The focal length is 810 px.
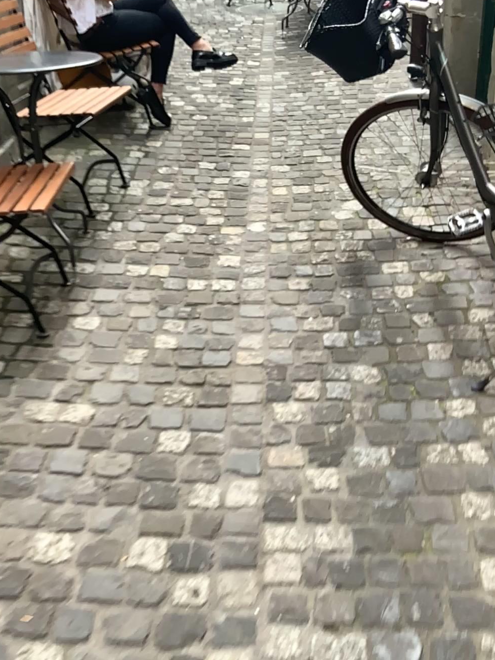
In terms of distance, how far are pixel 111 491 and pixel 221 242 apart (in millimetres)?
1566

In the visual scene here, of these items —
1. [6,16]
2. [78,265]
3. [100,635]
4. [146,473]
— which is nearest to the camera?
[100,635]

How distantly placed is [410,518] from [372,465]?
0.21 m

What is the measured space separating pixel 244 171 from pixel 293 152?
0.40 meters

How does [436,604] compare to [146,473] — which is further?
[146,473]

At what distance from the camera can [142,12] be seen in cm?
463

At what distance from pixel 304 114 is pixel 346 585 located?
3730 millimetres

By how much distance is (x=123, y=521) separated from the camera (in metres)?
1.98

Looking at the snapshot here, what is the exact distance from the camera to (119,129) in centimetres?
468

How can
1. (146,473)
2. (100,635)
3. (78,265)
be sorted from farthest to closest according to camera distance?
1. (78,265)
2. (146,473)
3. (100,635)

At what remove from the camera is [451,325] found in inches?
108

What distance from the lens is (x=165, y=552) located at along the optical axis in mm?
1898

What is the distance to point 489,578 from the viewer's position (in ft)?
5.86

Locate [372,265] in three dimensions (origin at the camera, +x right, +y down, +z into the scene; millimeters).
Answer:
(489, -252, 3167)

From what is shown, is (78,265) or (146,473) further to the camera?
(78,265)

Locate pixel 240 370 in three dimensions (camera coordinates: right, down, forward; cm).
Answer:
(-2, 13, 257)

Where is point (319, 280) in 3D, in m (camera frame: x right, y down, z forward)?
(0.28, -0.19, 3.09)

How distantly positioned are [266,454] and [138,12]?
10.8 ft

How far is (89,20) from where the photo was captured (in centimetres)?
440

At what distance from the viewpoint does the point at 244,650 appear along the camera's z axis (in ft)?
5.45

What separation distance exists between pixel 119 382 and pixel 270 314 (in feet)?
2.10

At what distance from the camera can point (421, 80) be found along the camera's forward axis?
2.75 metres
